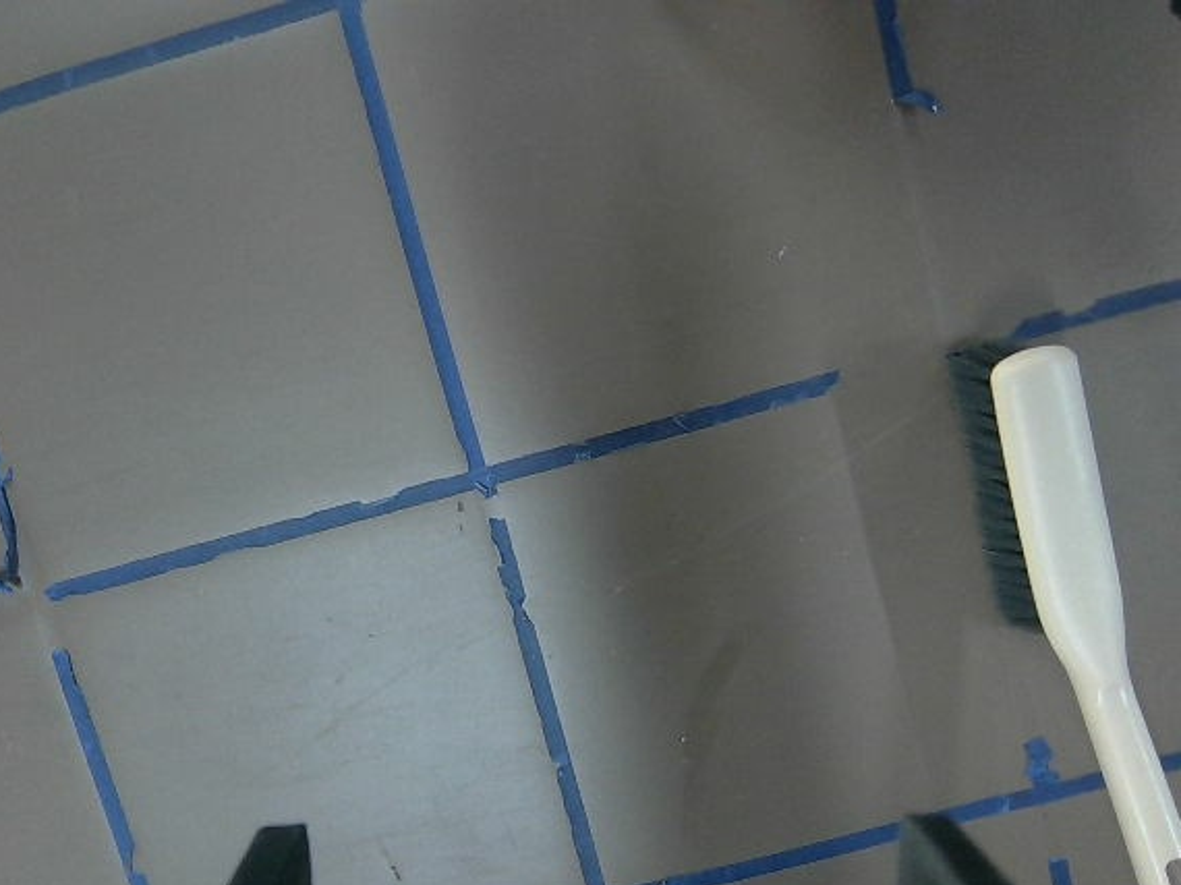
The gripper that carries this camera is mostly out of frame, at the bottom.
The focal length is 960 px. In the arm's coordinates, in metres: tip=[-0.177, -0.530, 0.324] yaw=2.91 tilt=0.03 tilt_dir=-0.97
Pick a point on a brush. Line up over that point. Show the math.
Brush: at (1080, 602)
Spot straight below the gripper: (566, 551)
Error right in the picture ≈ 0.229 m
Error up in the picture ≈ -0.019 m
Picture right, in the arm's axes = (cos(yaw), sin(yaw)) = (cos(2.91), sin(2.91)) = (-0.973, 0.230)
Picture up, in the arm's axes = (-sin(yaw), cos(yaw)) = (-0.230, -0.973)
Move = error right · picture right + error up · picture up = 0.229 · (-0.973, 0.230) + (-0.019) · (-0.230, -0.973) = (-0.218, 0.071) m
Goal = tip + move = (-0.177, -0.530) + (-0.218, 0.071) = (-0.395, -0.459) m
Length of the move = √((-0.218)² + 0.071²) = 0.229 m
Lined up before moving (within 0.02 m)? 0.229 ≥ 0.02, so no
